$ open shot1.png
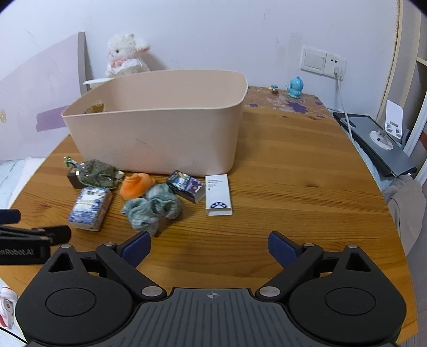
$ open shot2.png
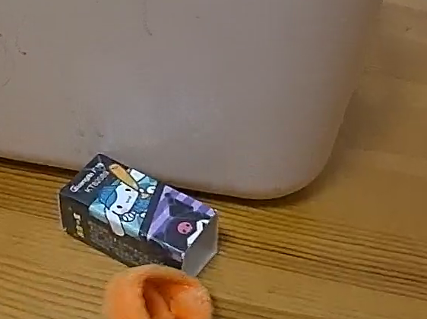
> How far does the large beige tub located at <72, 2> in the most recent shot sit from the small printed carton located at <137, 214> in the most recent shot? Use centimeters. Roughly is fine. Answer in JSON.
{"result_cm": 7}
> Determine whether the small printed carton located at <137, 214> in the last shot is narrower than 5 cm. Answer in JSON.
{"result": true}
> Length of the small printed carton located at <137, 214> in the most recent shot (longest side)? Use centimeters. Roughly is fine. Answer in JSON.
{"result_cm": 6}
